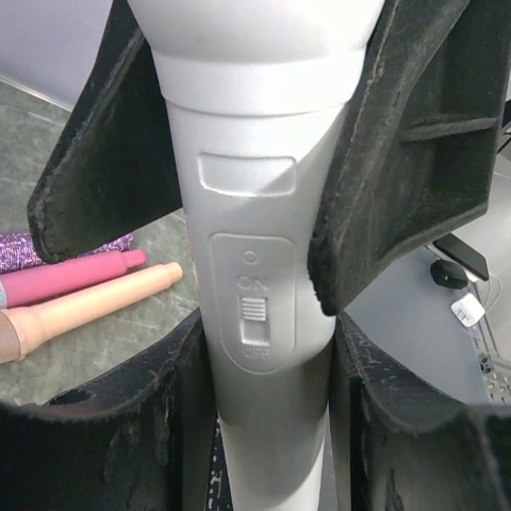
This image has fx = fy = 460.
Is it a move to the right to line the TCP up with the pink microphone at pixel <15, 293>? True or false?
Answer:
false
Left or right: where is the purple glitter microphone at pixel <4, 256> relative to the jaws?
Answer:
left
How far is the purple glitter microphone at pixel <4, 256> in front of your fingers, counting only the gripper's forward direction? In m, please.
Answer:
0.201 m
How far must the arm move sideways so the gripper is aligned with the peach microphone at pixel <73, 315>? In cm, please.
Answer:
left: 21.7 cm
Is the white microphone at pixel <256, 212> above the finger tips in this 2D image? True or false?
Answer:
true
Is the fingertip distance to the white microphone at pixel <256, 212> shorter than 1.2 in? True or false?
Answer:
false
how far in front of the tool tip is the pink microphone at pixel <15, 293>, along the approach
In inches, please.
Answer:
6.5 in
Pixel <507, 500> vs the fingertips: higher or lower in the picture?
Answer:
lower
